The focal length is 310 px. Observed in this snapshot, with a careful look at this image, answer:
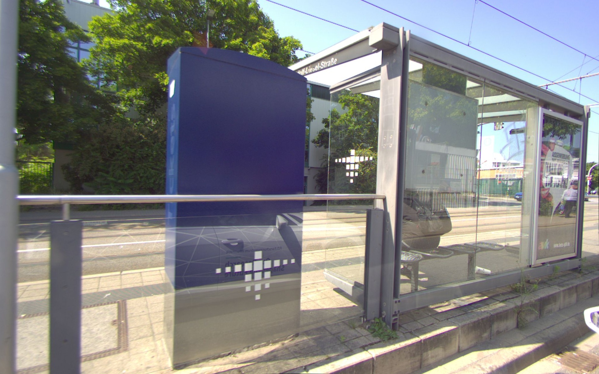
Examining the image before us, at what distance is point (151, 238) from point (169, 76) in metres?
5.26

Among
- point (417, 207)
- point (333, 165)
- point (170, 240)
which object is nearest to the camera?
point (417, 207)

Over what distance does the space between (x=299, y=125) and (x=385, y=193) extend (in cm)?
86

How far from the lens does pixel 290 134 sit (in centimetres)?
223

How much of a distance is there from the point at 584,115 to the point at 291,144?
4855 millimetres

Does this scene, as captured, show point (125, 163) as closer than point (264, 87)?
No

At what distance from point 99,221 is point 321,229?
23.6 ft

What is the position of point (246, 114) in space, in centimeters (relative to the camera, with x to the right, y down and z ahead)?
(-37, -48, 205)

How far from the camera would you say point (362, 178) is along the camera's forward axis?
22.1m

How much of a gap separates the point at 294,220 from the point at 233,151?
641mm

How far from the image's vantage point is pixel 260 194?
6.96 ft

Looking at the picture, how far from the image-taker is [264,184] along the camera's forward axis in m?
2.15

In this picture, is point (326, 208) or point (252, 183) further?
point (326, 208)

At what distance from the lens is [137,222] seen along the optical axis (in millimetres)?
8785

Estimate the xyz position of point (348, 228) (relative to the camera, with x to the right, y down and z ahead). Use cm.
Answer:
(129, 105, 858)

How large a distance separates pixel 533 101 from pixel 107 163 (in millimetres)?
15478

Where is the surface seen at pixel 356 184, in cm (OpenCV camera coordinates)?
(382, -32, 2154)

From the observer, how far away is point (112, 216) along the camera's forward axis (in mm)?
11354

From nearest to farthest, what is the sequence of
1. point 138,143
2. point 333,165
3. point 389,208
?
point 389,208, point 138,143, point 333,165

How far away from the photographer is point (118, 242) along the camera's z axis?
594 cm

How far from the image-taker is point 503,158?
331 cm

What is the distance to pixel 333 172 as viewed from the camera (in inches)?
885

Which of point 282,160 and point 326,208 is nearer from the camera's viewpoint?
point 282,160
